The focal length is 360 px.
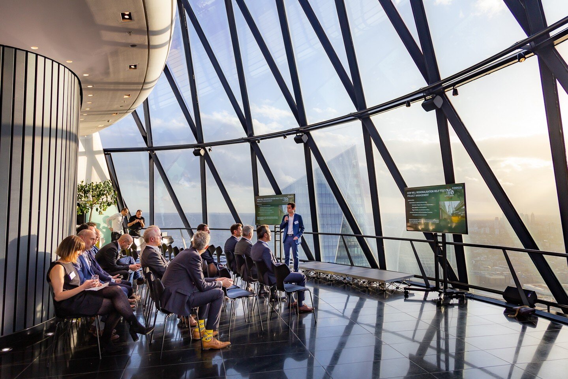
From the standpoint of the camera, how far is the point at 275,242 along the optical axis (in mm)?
9305

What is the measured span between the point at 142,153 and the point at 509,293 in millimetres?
11249

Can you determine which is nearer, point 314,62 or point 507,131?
point 507,131

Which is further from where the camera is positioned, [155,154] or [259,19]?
[155,154]

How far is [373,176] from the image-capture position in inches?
299

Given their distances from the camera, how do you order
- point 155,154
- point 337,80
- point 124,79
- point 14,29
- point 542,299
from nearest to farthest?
point 14,29, point 542,299, point 124,79, point 337,80, point 155,154

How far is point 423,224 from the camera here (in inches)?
235

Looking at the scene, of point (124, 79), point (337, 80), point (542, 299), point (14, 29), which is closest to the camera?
point (14, 29)

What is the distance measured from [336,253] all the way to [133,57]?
5984 mm

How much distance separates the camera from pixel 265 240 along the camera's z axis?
16.8 feet

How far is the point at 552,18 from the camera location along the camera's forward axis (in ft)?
14.3

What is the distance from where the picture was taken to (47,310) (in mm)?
4492

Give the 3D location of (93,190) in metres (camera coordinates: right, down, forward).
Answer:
(-5.46, 0.03, 10.45)

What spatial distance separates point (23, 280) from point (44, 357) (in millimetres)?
1065

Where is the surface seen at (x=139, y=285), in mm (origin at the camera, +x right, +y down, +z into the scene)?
(-2916, 1923, 7348)

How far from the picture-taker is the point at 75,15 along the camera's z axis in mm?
3801

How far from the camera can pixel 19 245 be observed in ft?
13.8

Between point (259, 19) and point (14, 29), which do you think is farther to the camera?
point (259, 19)

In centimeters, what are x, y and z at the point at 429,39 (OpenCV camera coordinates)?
(231, -239, 580)

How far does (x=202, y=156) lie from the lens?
38.1ft

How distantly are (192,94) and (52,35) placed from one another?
22.5 ft

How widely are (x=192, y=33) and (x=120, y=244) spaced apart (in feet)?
23.4

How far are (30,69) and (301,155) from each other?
616 centimetres
